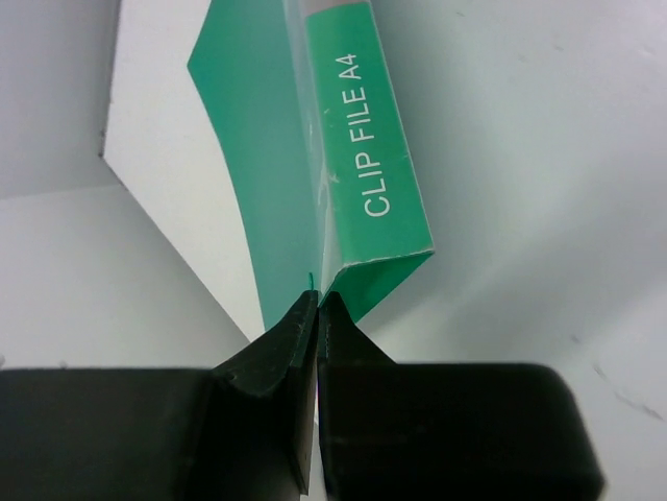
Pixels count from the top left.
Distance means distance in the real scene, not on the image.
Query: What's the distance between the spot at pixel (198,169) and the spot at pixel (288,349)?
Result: 0.377 meters
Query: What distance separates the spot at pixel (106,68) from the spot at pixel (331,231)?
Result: 0.544 meters
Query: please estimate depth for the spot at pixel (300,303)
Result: 0.128 meters
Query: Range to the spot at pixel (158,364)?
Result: 0.503 meters
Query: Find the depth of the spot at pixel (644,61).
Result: 0.190 meters
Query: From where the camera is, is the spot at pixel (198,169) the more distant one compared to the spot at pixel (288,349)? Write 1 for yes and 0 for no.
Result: 1
